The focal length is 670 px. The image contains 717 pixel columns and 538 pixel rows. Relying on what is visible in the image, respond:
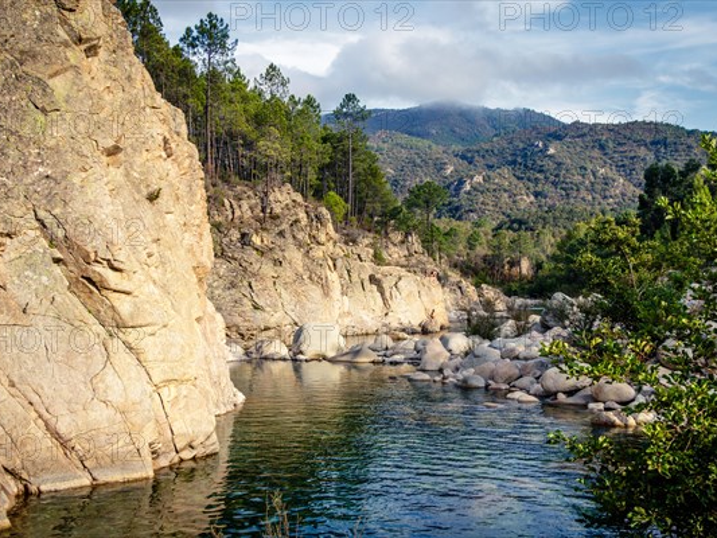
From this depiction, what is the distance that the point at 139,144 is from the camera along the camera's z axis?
27.6 metres

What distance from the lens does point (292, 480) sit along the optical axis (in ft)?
74.1

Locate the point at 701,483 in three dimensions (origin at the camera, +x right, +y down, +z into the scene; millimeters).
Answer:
(4968, 3108, 9733)

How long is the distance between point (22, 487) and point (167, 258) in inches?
391

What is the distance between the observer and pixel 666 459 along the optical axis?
995cm

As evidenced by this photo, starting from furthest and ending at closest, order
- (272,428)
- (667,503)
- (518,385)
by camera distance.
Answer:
(518,385) > (272,428) > (667,503)

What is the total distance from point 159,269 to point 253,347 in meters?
40.5

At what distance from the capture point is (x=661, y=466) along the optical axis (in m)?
9.88

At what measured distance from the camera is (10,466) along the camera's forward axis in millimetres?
18516

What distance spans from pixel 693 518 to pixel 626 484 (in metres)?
1.21

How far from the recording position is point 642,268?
43628 millimetres

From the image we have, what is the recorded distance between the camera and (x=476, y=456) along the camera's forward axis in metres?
26.1

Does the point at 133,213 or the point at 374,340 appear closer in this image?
the point at 133,213

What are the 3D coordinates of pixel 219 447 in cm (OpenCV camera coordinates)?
(-553, 712, 2692)

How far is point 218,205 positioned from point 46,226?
5748 cm

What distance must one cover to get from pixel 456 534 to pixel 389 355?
43978mm

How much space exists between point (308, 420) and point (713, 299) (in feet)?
81.5

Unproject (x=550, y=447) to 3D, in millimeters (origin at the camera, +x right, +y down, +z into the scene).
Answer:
(7776, 7206, 27196)

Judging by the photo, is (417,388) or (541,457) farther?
(417,388)

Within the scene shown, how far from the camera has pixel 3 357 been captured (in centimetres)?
1891

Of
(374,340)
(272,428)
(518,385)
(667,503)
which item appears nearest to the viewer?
(667,503)

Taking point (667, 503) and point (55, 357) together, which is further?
point (55, 357)

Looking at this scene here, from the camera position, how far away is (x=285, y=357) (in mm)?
61846
